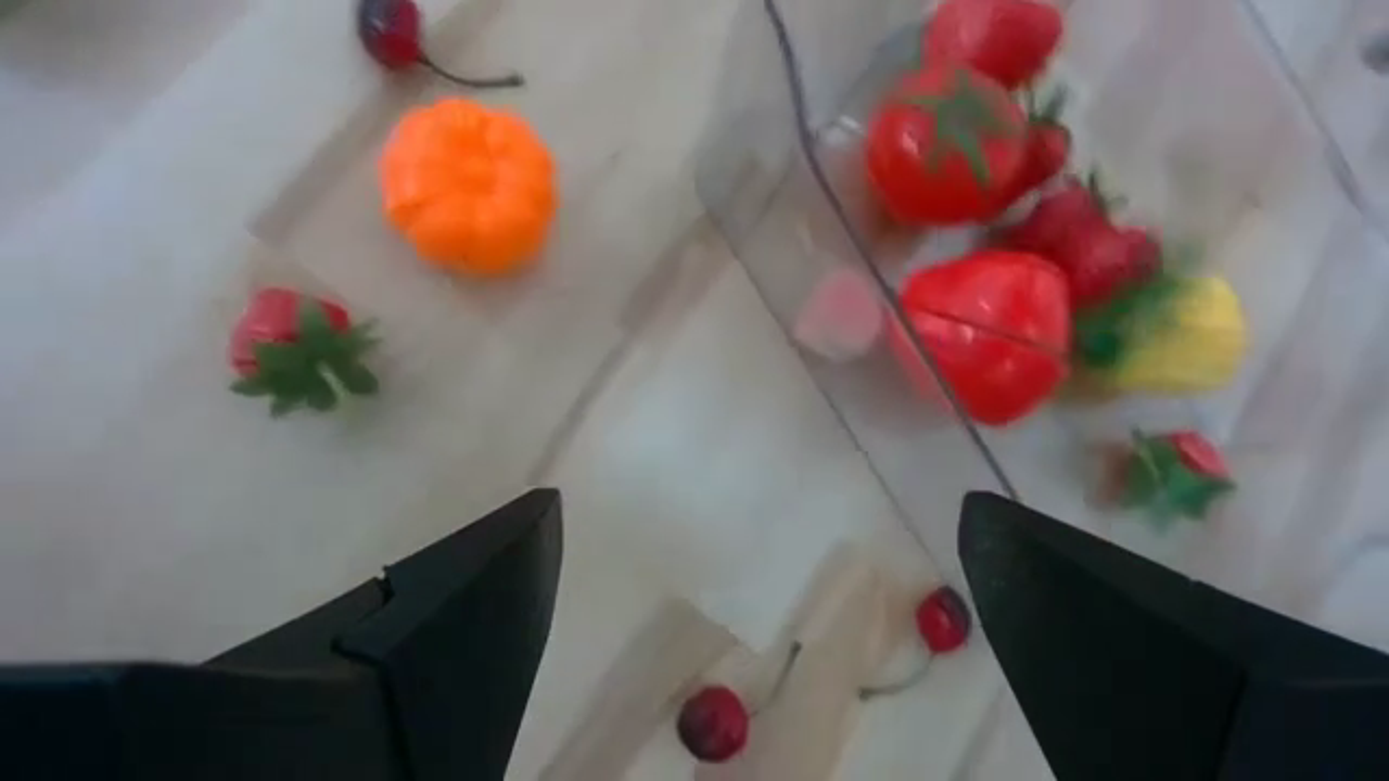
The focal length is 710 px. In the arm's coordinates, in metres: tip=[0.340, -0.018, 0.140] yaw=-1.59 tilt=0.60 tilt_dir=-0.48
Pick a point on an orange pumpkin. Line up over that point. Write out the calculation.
Orange pumpkin: pixel (469, 198)
Going straight down, the gripper lands at: (616, 523)
Offset right in the image ≈ -0.052 m
Offset up in the image ≈ 0.092 m
Image right, in the arm's axes = (cos(yaw), sin(yaw)) = (cos(-1.59), sin(-1.59)) = (-0.019, -1.000)
Image up, in the arm's axes = (-sin(yaw), cos(yaw)) = (1.000, -0.019)
Move = offset right × image right + offset up × image up = -0.052 × (-0.019, -1.000) + 0.092 × (1.000, -0.019) = (0.093, 0.050) m
Target = tip + move = (0.340, -0.018) + (0.093, 0.050) = (0.433, 0.032) m
Distance to move = √(0.093² + 0.050²) = 0.106 m
Lined up to begin with (within 0.02 m)? 0.106 ≥ 0.02, so no
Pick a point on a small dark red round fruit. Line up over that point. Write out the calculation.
Small dark red round fruit: pixel (943, 610)
Going straight down, the gripper lands at: (616, 523)
Offset right in the image ≈ 0.116 m
Offset up in the image ≈ -0.032 m
Image right, in the arm's axes = (cos(yaw), sin(yaw)) = (cos(-1.59), sin(-1.59)) = (-0.019, -1.000)
Image up, in the arm's axes = (-sin(yaw), cos(yaw)) = (1.000, -0.019)
Move = offset right × image right + offset up × image up = 0.116 × (-0.019, -1.000) + (-0.032) × (1.000, -0.019) = (-0.034, -0.115) m
Target = tip + move = (0.340, -0.018) + (-0.034, -0.115) = (0.306, -0.133) m
Distance to move = √((-0.034)² + (-0.115)²) = 0.120 m
Lined up to begin with (within 0.02 m)? 0.120 ≥ 0.02, so no
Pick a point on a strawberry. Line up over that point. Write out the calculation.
Strawberry: pixel (296, 350)
Going straight down, the gripper lands at: (616, 523)
Offset right in the image ≈ -0.096 m
Offset up in the image ≈ 0.047 m
Image right, in the arm's axes = (cos(yaw), sin(yaw)) = (cos(-1.59), sin(-1.59)) = (-0.019, -1.000)
Image up, in the arm's axes = (-sin(yaw), cos(yaw)) = (1.000, -0.019)
Move = offset right × image right + offset up × image up = -0.096 × (-0.019, -1.000) + 0.047 × (1.000, -0.019) = (0.049, 0.095) m
Target = tip + move = (0.340, -0.018) + (0.049, 0.095) = (0.389, 0.077) m
Distance to move = √(0.049² + 0.095²) = 0.107 m
Lined up to begin with (within 0.02 m)? 0.107 ≥ 0.02, so no
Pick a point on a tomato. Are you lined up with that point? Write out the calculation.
Tomato: pixel (947, 131)
Going straight down, the gripper lands at: (616, 523)
Offset right in the image ≈ 0.097 m
Offset up in the image ≈ 0.127 m
Image right, in the arm's axes = (cos(yaw), sin(yaw)) = (cos(-1.59), sin(-1.59)) = (-0.019, -1.000)
Image up, in the arm's axes = (-sin(yaw), cos(yaw)) = (1.000, -0.019)
Move = offset right × image right + offset up × image up = 0.097 × (-0.019, -1.000) + 0.127 × (1.000, -0.019) = (0.125, -0.099) m
Target = tip + move = (0.340, -0.018) + (0.125, -0.099) = (0.465, -0.117) m
Distance to move = √(0.125² + (-0.099)²) = 0.159 m
Lined up (within 0.02 m)? 0.159 ≥ 0.02, so no
